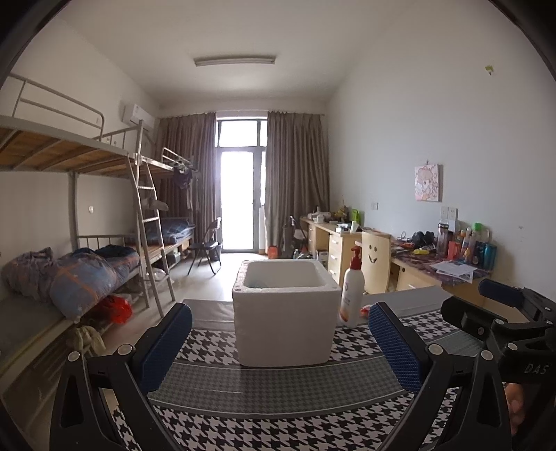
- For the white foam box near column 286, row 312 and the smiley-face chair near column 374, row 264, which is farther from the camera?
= smiley-face chair
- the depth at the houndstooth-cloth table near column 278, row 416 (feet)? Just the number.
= 0.8
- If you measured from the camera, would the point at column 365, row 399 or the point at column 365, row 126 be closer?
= point at column 365, row 399
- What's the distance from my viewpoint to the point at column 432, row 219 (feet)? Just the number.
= 4.5
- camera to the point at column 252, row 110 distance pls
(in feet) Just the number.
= 11.4
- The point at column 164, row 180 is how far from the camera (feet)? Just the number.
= 11.5
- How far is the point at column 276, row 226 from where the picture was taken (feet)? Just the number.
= 12.7
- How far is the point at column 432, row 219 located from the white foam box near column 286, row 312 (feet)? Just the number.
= 5.3
